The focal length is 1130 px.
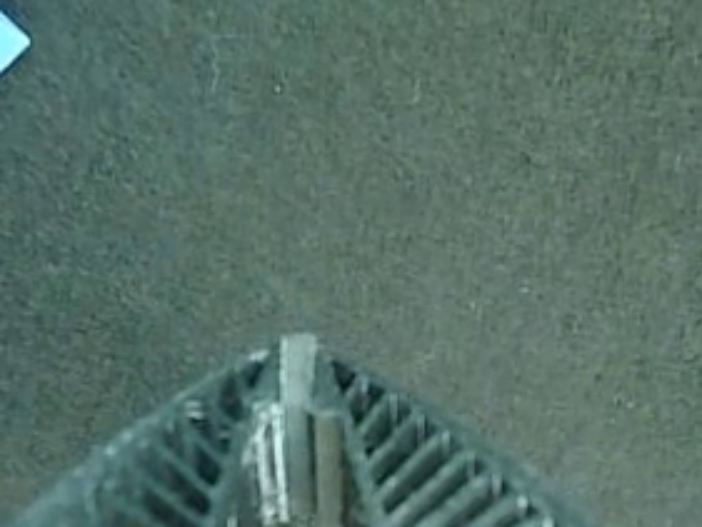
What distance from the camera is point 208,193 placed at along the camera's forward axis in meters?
0.235

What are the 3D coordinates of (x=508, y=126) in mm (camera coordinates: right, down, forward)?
(32, -28, 229)

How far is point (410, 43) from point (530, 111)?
28 millimetres

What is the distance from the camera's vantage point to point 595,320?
24.4 cm

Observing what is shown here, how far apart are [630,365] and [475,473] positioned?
0.488 ft

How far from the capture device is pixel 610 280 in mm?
241

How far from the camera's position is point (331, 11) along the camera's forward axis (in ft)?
0.723

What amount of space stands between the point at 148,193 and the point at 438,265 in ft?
0.204

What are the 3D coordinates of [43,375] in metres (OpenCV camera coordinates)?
(-0.066, 0.024, 0.251)

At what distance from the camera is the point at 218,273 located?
242 millimetres

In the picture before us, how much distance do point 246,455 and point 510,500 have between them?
28 millimetres

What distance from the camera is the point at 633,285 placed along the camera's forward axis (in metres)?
0.241

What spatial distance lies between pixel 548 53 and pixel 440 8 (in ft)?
0.077

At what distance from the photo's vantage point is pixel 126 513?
101mm

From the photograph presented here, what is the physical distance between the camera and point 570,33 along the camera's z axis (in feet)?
0.729

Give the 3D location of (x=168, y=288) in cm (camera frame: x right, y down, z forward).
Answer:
(-3.9, 0.5, 24.3)

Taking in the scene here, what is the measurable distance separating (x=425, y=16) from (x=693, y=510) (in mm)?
129

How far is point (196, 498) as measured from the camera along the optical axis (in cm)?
10.8
